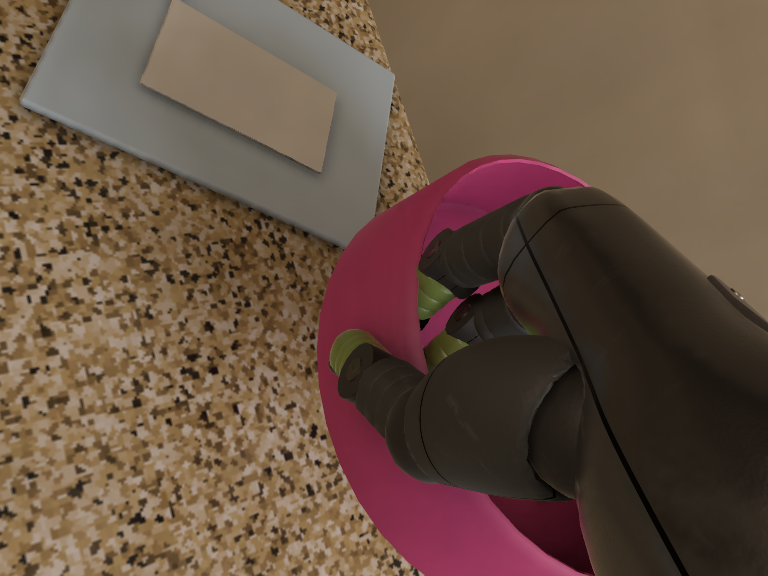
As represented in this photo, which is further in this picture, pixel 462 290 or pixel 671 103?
pixel 671 103

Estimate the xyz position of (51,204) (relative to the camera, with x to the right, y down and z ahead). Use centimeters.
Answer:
(-13.9, -3.5, 25.6)

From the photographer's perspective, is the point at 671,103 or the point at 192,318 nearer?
the point at 192,318

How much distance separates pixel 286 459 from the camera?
11.09 inches

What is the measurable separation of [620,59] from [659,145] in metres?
0.146

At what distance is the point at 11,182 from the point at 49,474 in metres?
0.118

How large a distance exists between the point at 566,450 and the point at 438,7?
1225mm

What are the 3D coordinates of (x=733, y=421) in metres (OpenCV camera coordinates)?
(0.041, 0.016, 0.072)

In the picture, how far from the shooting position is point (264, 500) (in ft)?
0.885

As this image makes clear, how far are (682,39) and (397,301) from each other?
2.804 ft

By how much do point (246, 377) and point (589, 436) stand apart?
21.9cm

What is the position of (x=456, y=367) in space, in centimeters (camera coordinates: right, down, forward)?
(1.3, 1.5, 11.2)

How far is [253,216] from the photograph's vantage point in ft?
1.022

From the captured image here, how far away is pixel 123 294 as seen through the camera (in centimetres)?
26.2

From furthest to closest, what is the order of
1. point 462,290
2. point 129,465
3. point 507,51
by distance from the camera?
point 507,51 → point 129,465 → point 462,290

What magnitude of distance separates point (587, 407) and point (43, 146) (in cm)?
25.8

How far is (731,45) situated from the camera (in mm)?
802

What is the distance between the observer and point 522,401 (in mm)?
97

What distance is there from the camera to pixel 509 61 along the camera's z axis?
1070 mm

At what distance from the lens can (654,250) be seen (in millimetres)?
109

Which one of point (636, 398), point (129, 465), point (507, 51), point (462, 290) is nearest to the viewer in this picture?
point (636, 398)

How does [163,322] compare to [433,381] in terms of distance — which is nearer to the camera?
[433,381]

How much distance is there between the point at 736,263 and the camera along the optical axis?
83.4 centimetres
